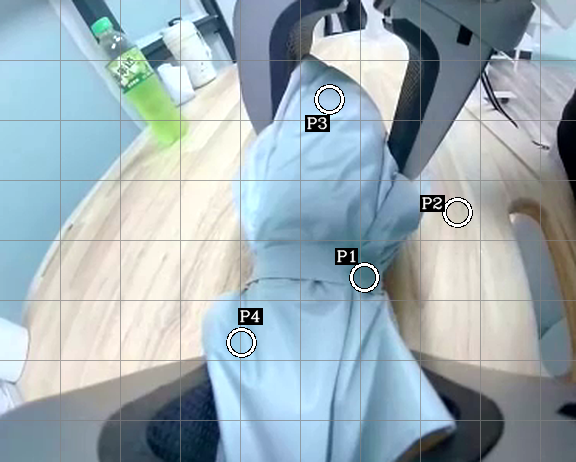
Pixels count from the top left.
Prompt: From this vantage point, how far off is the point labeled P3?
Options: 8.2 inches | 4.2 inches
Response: 4.2 inches

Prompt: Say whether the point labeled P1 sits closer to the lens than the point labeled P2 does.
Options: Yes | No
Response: Yes

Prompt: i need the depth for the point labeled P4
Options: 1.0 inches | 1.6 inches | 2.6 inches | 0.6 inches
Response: 2.6 inches

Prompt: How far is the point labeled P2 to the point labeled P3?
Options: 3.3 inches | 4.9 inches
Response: 4.9 inches

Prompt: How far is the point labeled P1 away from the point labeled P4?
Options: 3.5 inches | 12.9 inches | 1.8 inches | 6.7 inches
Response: 1.8 inches

